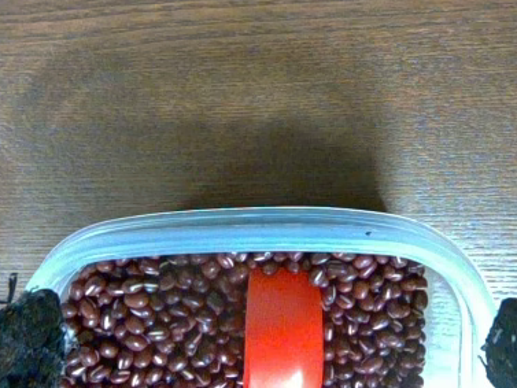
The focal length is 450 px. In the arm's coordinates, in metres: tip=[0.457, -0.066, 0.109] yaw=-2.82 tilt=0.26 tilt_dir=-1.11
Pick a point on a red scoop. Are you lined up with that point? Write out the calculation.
Red scoop: at (284, 314)
Spot straight below the gripper: (288, 241)
Offset right in the image ≈ -0.002 m
Offset up in the image ≈ -0.035 m
Image right, in the arm's axes = (cos(yaw), sin(yaw)) = (cos(-2.82), sin(-2.82)) = (-0.949, -0.316)
Image up, in the arm's axes = (-sin(yaw), cos(yaw)) = (0.316, -0.949)
Move = offset right × image right + offset up × image up = -0.002 × (-0.949, -0.316) + (-0.035) × (0.316, -0.949) = (-0.009, 0.034) m
New position = tip + move = (0.457, -0.066) + (-0.009, 0.034) = (0.448, -0.032) m
Length of the move = √((-0.009)² + 0.034²) = 0.035 m
Lined up (within 0.02 m)? 0.035 ≥ 0.02, so no
